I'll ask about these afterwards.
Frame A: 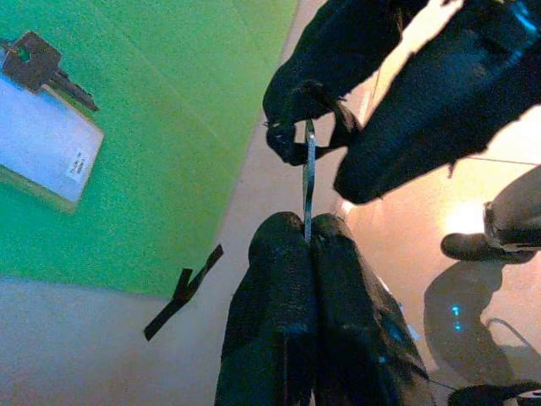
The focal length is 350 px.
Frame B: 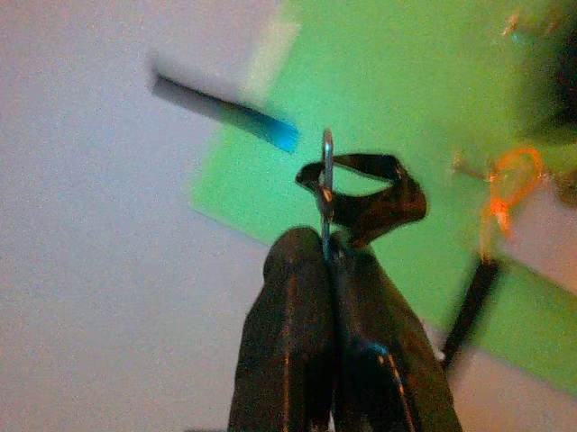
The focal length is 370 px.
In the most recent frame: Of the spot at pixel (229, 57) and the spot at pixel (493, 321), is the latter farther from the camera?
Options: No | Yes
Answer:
No
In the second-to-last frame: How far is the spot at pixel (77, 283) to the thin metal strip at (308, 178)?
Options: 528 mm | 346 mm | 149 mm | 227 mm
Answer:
227 mm
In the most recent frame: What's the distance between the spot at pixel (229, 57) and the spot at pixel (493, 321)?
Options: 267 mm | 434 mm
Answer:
267 mm
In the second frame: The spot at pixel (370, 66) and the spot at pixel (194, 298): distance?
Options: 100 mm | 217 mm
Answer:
217 mm
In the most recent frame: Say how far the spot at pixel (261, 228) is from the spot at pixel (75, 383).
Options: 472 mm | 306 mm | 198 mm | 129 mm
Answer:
198 mm
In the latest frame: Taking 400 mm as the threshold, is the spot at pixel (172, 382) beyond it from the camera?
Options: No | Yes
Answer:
No
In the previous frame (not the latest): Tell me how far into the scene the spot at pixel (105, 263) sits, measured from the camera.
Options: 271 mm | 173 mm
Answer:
271 mm
